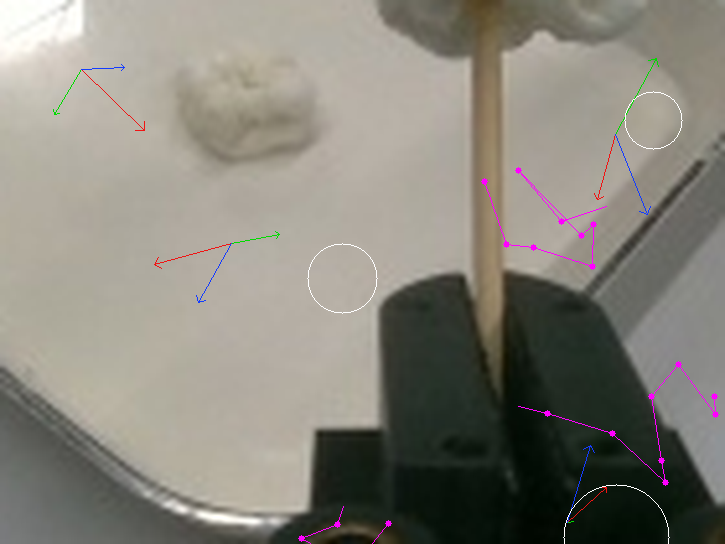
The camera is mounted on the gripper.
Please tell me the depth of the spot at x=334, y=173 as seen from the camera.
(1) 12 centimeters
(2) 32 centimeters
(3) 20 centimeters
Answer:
3
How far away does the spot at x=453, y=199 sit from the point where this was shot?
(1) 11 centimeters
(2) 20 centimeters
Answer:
2
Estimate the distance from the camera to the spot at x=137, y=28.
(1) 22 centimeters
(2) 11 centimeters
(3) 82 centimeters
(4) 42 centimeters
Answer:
1
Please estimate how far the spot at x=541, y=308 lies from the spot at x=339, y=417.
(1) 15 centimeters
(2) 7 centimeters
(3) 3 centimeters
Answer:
2
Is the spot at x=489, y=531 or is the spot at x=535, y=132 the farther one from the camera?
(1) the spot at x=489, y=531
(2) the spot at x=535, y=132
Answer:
2
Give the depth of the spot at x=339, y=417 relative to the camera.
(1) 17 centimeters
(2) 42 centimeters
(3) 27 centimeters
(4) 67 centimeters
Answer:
1
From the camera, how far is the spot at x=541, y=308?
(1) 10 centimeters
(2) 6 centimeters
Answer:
1
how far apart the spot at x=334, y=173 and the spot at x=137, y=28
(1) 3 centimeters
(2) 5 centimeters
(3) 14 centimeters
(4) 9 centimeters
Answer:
2
